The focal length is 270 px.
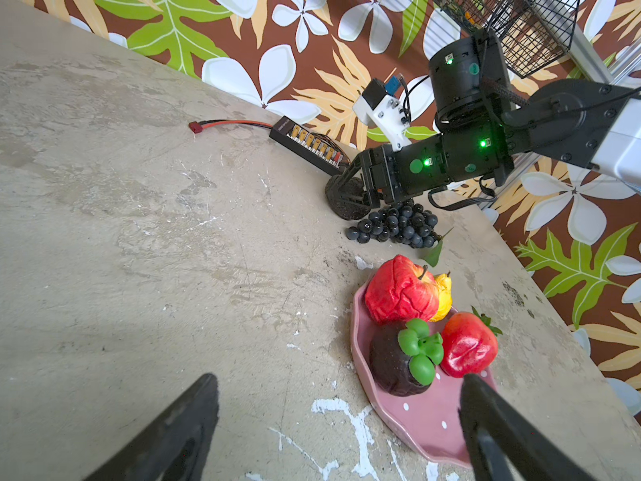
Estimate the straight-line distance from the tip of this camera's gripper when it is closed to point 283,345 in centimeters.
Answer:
15.9

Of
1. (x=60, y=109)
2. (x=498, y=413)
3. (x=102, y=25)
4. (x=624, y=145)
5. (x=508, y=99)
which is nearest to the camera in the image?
(x=498, y=413)

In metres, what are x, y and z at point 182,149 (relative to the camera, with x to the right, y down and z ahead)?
(-0.167, -0.104, 0.342)

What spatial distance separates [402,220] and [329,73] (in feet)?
1.064

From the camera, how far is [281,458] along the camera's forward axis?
19.3 cm

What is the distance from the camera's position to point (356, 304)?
0.281 m

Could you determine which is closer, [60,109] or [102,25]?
[60,109]

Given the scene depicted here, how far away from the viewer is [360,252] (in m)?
0.380

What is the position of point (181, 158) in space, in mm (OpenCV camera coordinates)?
(-163, -91, 331)

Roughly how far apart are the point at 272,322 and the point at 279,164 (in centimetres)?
24.8

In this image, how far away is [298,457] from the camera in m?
0.198

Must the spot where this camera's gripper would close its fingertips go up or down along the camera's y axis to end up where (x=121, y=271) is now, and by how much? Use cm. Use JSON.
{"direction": "up", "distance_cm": 2.7}

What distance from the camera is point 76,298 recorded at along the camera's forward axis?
0.199 meters

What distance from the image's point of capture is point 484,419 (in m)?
0.077

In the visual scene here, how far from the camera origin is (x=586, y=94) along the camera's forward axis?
0.648ft

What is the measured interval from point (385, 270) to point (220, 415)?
184 millimetres

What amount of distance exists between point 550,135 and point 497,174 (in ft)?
0.187

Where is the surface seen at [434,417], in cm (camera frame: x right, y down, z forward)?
(11.3, 16.1, 25.7)

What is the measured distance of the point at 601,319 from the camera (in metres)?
0.565

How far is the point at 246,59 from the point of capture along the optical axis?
1.626ft

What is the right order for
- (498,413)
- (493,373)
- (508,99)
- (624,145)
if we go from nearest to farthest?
1. (498,413)
2. (624,145)
3. (508,99)
4. (493,373)

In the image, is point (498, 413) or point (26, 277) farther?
point (26, 277)

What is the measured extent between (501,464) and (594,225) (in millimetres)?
808

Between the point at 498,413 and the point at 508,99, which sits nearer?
the point at 498,413

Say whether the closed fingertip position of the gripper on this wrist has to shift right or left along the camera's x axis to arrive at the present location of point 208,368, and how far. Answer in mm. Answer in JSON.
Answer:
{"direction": "left", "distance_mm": 90}

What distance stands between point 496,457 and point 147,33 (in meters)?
0.623

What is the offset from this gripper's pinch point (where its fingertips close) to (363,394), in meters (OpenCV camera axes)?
(0.034, 0.084, 0.154)
